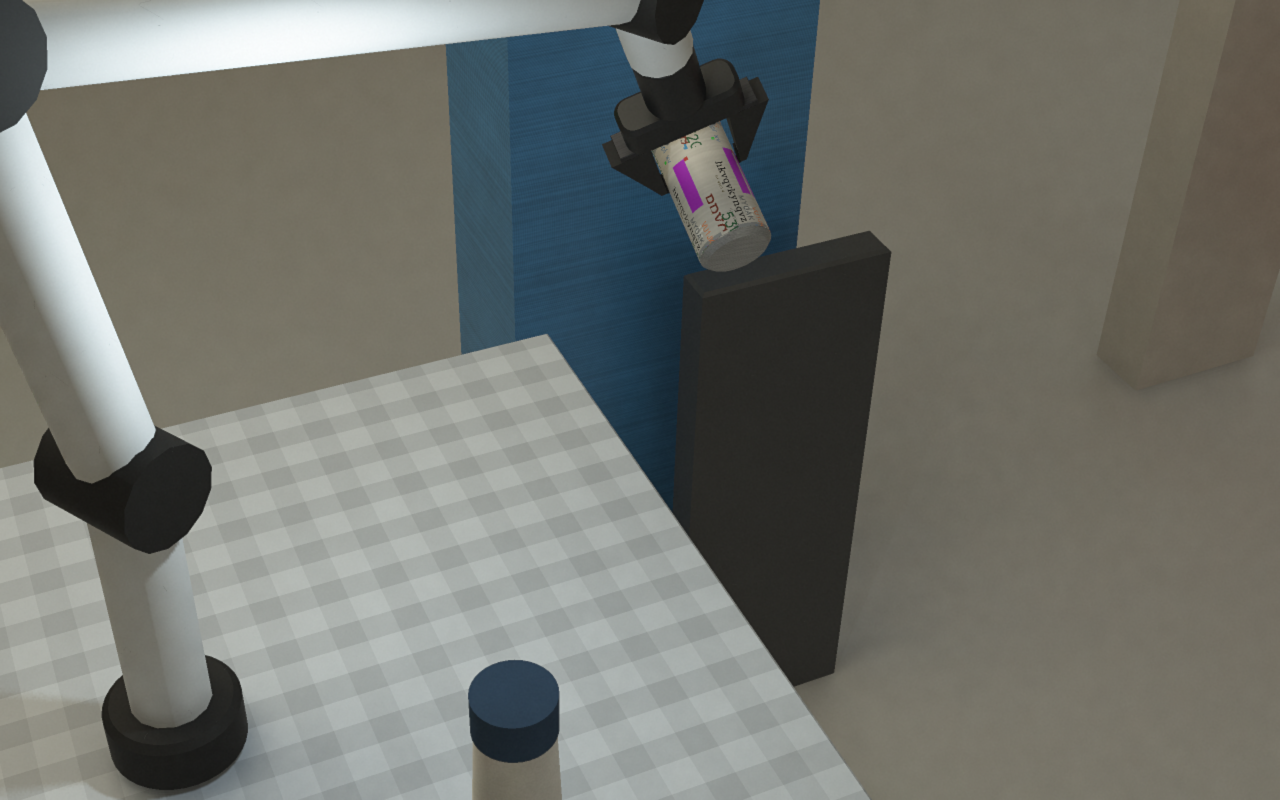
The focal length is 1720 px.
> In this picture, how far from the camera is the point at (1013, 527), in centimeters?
roughly 249.2cm
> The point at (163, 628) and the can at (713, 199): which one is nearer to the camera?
the point at (163, 628)
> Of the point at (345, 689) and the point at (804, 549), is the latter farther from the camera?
yes
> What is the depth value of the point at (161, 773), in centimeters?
roughly 89.3cm
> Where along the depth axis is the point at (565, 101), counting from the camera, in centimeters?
roughly 170.5cm
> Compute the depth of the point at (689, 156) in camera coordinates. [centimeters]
roughly 120.0cm
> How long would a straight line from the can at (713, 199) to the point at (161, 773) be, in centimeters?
roughly 53.3cm
